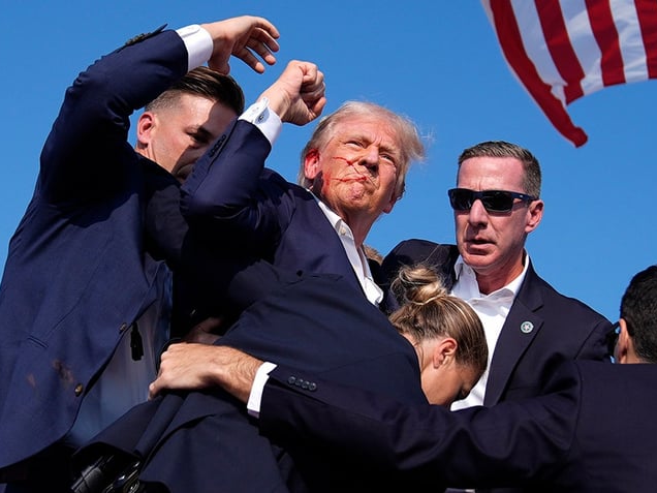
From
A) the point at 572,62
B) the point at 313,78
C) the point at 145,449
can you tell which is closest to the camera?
the point at 145,449

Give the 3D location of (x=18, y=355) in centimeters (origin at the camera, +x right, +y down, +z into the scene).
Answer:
(-109, 38, 425)

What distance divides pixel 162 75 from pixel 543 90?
276 cm

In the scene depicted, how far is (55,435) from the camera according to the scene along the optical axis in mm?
4054

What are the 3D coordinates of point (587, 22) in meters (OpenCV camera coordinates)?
(1.41, -1.22, 6.54)

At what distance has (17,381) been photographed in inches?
163

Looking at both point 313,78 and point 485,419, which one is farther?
point 313,78

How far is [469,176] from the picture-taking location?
22.6 feet

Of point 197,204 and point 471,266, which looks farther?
point 471,266

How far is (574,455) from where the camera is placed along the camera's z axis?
3.76m

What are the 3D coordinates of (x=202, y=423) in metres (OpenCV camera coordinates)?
(-0.38, 0.54, 3.67)

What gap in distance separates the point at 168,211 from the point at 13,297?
67cm

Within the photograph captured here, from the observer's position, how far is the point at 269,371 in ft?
12.3

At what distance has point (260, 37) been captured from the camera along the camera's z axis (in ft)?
17.4

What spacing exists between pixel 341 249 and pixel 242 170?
74 centimetres

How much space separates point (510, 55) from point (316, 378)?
3363mm

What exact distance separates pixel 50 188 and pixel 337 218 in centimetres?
136

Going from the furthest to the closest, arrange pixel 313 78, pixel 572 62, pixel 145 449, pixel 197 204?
1. pixel 572 62
2. pixel 313 78
3. pixel 197 204
4. pixel 145 449

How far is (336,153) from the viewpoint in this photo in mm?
5644

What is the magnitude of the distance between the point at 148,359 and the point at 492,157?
294 centimetres

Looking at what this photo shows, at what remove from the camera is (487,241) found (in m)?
6.67

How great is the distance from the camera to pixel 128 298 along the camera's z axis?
4334 millimetres

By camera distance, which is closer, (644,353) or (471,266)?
(644,353)
